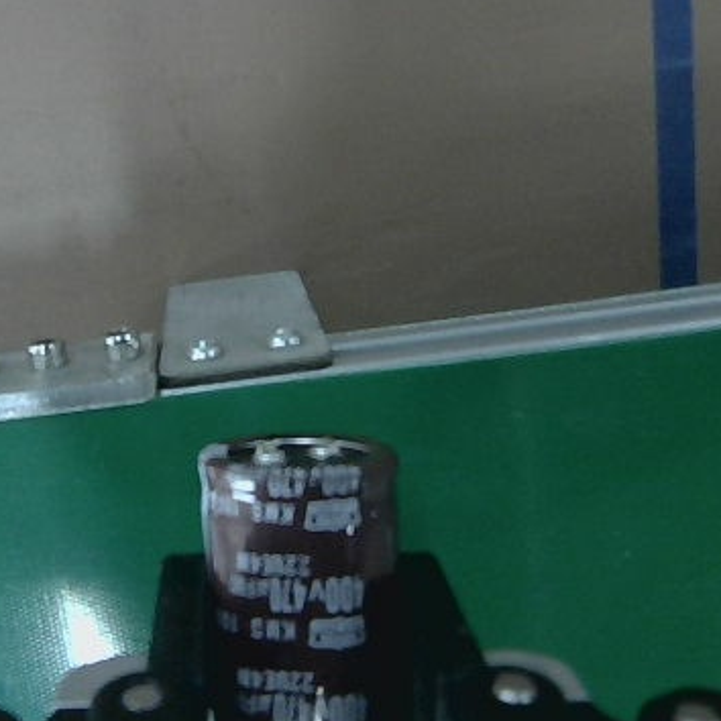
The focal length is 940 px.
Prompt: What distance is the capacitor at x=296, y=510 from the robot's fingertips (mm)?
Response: 41 mm

